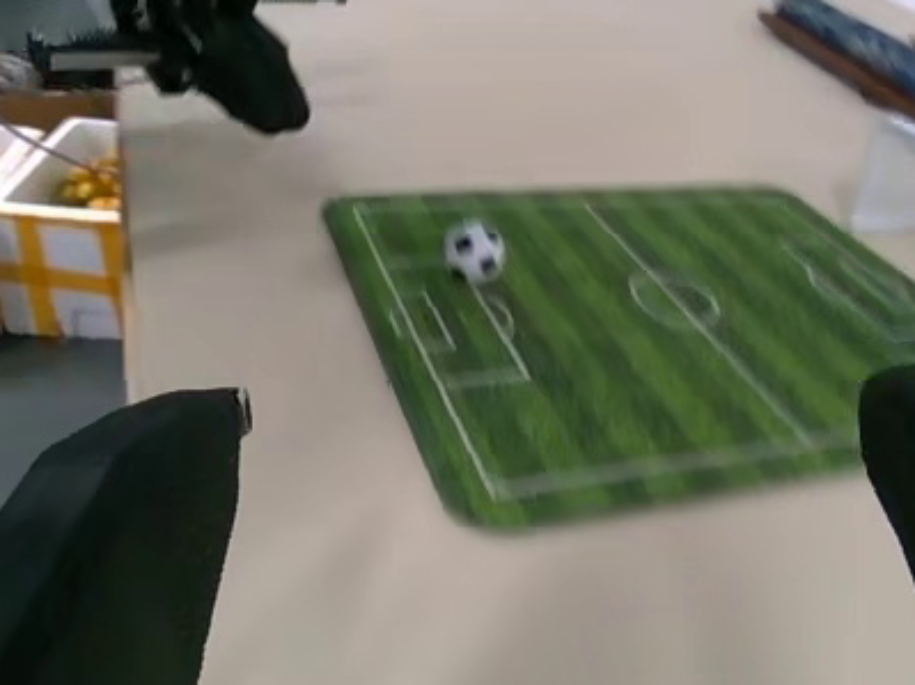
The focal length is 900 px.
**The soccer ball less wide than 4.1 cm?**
Yes.

